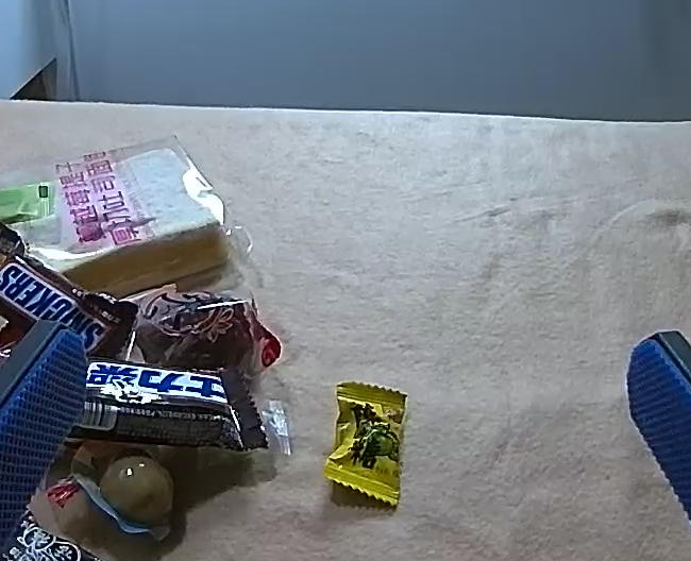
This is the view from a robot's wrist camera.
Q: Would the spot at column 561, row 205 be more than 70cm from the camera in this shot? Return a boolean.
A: False
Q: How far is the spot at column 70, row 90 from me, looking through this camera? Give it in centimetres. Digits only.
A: 90.5
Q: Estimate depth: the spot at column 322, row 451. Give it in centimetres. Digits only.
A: 24.4
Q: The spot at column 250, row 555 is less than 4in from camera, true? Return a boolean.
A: False
